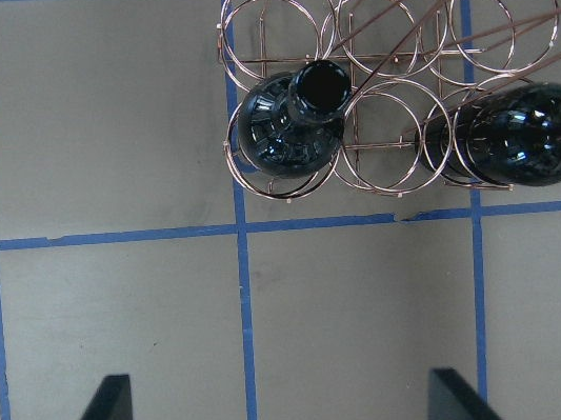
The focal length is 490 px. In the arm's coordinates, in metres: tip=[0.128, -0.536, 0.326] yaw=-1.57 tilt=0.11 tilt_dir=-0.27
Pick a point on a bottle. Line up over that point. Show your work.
Bottle: at (293, 114)
Where the gripper would land: (244, 267)
Gap right in the image ≈ 0.020 m
Gap up in the image ≈ 0.106 m
Image right, in the arm's axes = (cos(yaw), sin(yaw)) = (cos(-1.57), sin(-1.57)) = (0.001, -1.000)
Image up, in the arm's axes = (-sin(yaw), cos(yaw)) = (1.000, 0.001)
Move = gap right · image right + gap up · image up = 0.020 · (0.001, -1.000) + 0.106 · (1.000, 0.001) = (0.106, -0.020) m
Target = tip + move = (0.128, -0.536) + (0.106, -0.020) = (0.234, -0.556) m
Length of the move = √(0.106² + (-0.020)²) = 0.108 m
Lined up before the move (within 0.02 m)? 0.108 ≥ 0.02, so no
